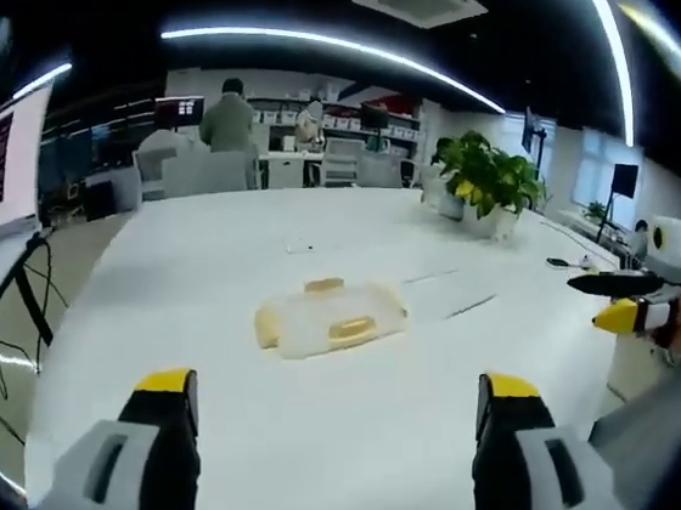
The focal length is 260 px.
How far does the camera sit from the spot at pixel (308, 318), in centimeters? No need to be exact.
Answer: 33 cm.
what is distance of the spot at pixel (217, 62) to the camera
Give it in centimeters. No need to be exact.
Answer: 388 cm.
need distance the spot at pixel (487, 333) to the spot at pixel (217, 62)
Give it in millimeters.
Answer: 6257 mm.
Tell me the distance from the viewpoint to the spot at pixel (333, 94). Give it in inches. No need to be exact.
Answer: 210 in.
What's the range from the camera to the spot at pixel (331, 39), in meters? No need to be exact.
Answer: 3.08 m.
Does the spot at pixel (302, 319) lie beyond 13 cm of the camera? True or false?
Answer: True.
